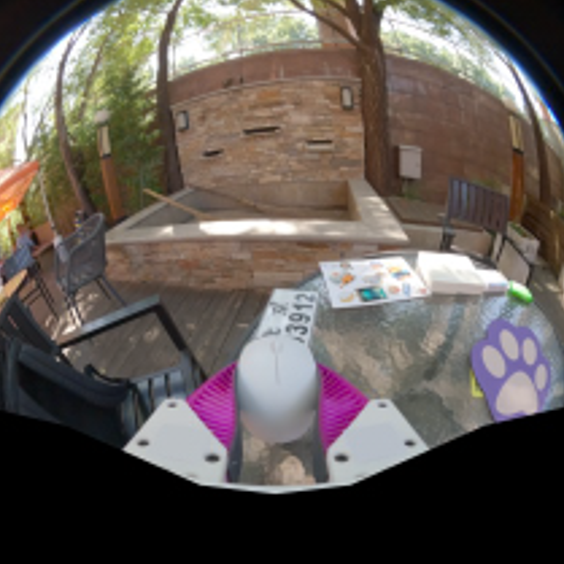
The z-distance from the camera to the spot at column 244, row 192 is 3.09m.
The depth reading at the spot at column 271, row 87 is 2.20m.
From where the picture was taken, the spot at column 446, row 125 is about 2.10m away.
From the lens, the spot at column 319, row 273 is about 0.50m away.
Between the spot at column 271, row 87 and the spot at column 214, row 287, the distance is 2.56m.
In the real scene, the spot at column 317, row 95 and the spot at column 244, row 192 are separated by 1.68m, point to point.
